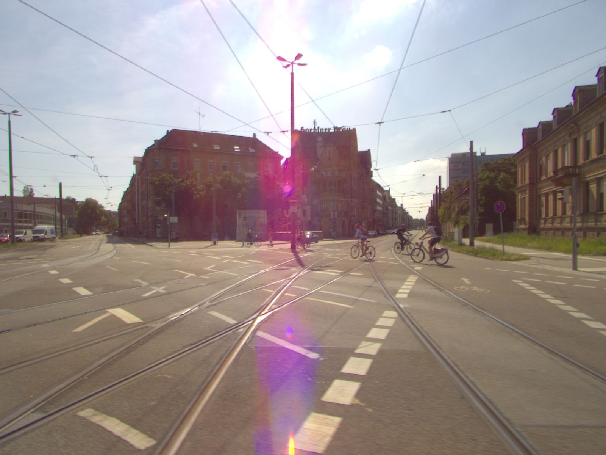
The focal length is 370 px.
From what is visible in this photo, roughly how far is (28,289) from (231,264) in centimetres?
814

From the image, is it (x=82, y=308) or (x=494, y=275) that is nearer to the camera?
(x=82, y=308)

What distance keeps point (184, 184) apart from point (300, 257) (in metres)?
38.0

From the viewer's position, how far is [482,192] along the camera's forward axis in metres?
62.6

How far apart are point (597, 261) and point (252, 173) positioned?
6034 centimetres

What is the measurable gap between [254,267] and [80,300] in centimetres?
786

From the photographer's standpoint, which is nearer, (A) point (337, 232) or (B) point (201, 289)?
(B) point (201, 289)

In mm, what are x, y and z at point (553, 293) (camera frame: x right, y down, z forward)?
(6337, 1600, 9740)

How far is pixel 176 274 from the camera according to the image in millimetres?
12847

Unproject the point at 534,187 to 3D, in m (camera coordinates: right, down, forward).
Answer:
(27.96, -4.58, 46.57)

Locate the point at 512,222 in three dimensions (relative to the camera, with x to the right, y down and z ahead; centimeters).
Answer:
(3340, -69, 6130)

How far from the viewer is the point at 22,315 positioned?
6.52 m

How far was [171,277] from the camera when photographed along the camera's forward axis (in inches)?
472

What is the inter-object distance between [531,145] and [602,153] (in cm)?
1672

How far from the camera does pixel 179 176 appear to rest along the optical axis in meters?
65.4

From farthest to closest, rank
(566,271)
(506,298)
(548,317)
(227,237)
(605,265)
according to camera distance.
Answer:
(227,237) > (605,265) > (566,271) > (506,298) > (548,317)

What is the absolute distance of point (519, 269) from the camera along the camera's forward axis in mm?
15982

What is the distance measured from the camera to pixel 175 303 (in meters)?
7.67

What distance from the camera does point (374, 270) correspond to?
14.4 metres

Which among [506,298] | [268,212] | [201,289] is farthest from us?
[268,212]

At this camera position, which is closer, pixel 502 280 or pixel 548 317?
pixel 548 317

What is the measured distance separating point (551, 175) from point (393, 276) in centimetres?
3850

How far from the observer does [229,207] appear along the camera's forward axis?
69957 mm
